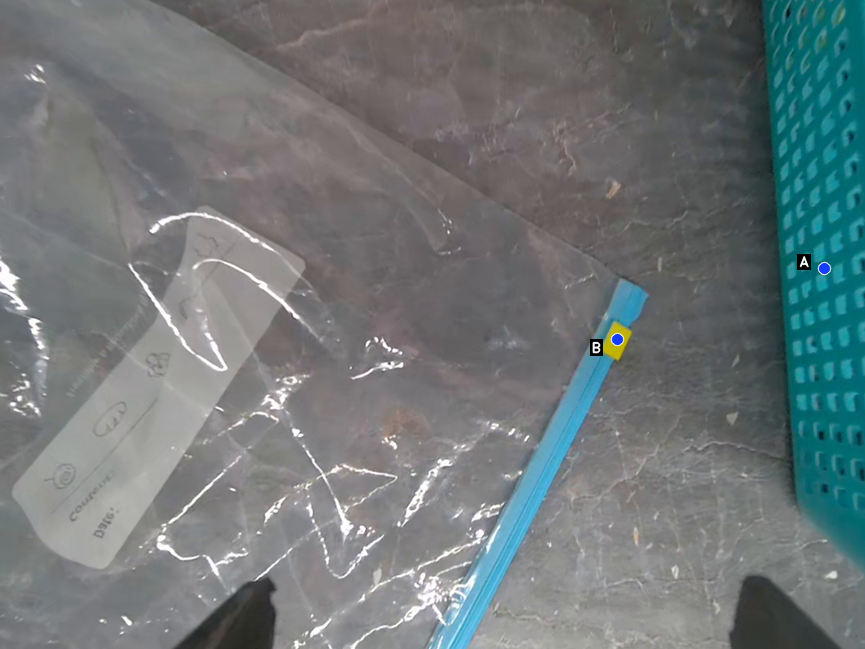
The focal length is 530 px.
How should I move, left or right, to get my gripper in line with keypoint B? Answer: Right.
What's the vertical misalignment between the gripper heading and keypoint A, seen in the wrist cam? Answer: 1.6 centimetres up.
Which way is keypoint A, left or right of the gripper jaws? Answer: Right.
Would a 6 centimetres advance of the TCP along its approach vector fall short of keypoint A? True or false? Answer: True.
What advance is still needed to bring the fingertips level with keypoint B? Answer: Around 14.1 centimetres.
